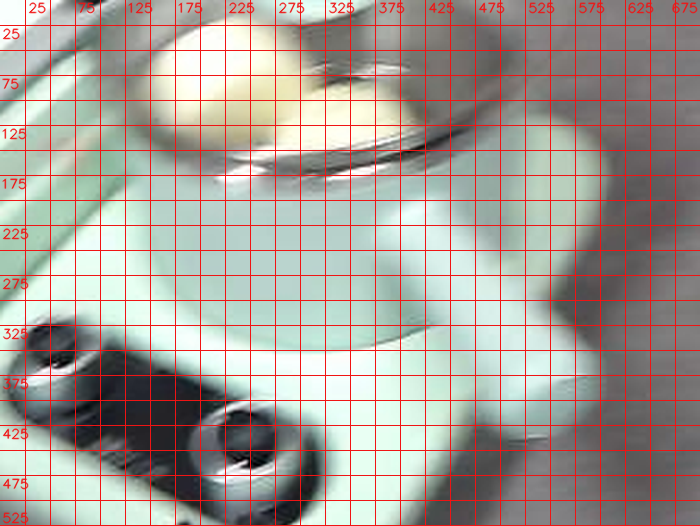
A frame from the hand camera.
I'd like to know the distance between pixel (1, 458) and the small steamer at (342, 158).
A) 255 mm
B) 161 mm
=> B
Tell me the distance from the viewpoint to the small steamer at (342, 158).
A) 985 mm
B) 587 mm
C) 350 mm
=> C
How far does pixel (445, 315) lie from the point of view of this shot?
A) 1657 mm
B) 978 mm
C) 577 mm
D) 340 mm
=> D
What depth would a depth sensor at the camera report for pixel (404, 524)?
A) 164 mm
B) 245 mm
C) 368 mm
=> C
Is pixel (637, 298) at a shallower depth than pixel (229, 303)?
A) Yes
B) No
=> B
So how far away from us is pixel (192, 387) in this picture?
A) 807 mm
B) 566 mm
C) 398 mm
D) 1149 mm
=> C
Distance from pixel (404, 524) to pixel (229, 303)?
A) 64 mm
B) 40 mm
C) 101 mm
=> C
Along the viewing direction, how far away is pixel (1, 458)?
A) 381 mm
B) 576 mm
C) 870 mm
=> A
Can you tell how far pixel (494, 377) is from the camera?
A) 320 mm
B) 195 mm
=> A
